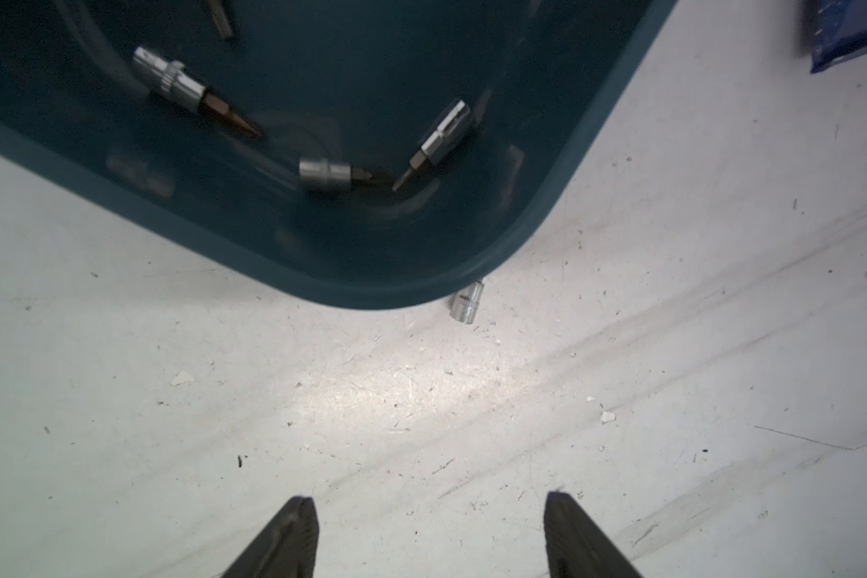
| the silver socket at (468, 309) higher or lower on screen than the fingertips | higher |
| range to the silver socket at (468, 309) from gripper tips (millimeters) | 83 |
